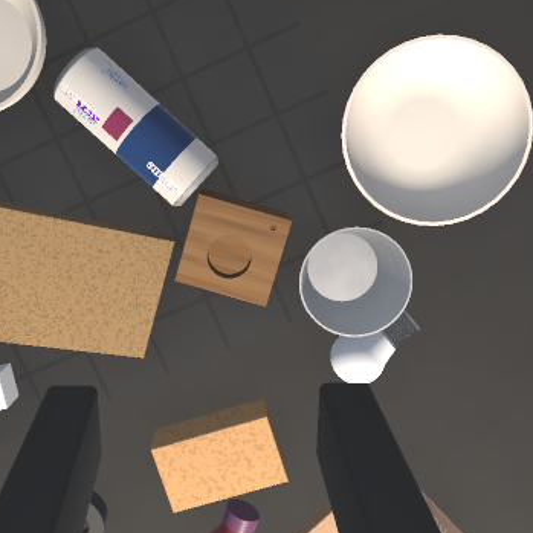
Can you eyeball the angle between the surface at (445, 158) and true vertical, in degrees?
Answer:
89
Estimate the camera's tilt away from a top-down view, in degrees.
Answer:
11
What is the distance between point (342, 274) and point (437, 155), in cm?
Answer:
12.4
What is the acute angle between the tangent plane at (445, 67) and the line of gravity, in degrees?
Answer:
52
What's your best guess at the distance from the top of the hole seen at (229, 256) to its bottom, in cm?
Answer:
1.8
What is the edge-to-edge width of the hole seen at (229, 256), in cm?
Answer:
3.4
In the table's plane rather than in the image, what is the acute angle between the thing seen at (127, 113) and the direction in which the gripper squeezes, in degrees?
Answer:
43
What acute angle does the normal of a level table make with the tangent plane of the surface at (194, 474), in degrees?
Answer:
90
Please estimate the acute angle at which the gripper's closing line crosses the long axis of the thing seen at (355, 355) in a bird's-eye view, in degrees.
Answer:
39
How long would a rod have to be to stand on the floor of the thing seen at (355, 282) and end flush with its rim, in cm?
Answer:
6.2
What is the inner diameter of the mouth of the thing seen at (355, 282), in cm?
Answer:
8.1
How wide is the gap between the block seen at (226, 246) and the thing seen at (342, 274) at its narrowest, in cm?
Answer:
1.7
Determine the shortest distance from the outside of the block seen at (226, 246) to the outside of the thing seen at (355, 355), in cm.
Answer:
7.1
